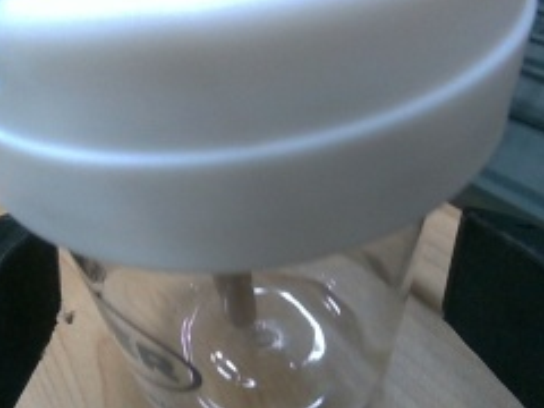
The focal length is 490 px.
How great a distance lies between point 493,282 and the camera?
8.8cm

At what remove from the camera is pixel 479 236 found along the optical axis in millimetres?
90

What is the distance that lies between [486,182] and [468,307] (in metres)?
0.090

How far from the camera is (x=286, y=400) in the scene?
110 millimetres

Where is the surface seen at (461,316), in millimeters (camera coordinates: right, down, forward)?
(34, 21, 95)

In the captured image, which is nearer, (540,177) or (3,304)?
(3,304)

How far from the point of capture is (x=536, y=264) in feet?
0.259

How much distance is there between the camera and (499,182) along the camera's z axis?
0.171m

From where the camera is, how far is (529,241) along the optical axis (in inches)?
3.27

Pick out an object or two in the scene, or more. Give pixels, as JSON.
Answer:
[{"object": "white lid", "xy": [234, 109]}]

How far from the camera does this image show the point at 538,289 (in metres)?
0.079

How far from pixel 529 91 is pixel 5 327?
0.186 m

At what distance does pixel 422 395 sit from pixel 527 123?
10.2 centimetres

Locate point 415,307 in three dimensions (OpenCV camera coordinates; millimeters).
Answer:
(42, 31, 153)

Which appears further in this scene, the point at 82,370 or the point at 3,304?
the point at 82,370

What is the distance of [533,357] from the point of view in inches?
3.13
